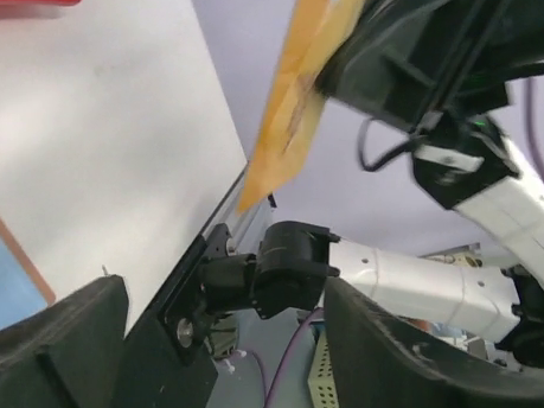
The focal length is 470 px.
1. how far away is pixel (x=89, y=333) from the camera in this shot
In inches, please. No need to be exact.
The camera is 4 inches from pixel (x=89, y=333).
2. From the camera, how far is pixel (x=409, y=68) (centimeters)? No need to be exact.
21 centimeters, roughly.
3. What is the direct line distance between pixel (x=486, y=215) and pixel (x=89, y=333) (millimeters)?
Around 337 millimeters, point to point.
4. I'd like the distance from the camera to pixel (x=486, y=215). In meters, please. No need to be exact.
About 0.37 meters.
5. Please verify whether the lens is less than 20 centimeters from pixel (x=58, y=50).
Nope
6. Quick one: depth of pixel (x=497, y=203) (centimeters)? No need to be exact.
It's about 36 centimeters away.
